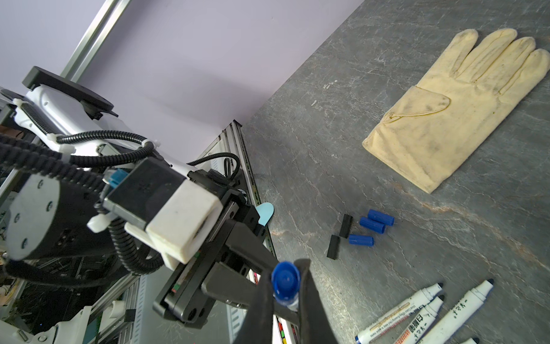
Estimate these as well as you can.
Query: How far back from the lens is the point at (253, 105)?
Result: about 69.7 centimeters
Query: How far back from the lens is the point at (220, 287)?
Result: about 15.2 centimeters
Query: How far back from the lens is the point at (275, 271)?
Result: about 8.5 centimeters
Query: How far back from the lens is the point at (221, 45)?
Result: about 55.4 centimeters
